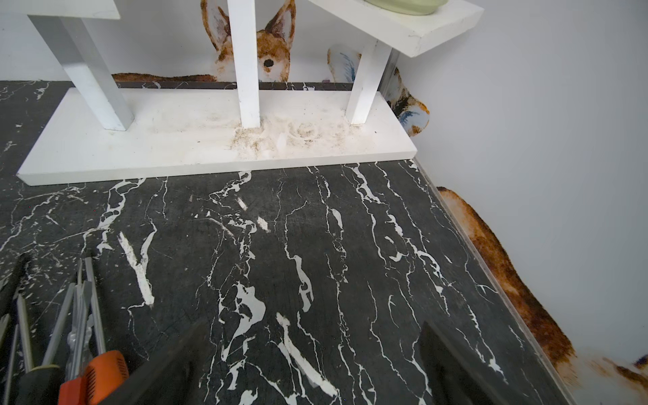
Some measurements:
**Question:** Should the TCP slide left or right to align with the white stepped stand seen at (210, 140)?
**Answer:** left

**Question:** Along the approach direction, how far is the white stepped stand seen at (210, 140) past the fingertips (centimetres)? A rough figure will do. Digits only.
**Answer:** 23

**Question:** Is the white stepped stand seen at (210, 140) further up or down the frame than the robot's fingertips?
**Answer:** up

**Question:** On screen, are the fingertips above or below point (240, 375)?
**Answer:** above

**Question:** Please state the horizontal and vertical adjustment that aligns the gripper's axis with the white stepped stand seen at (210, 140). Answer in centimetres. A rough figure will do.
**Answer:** 13 left, 3 up

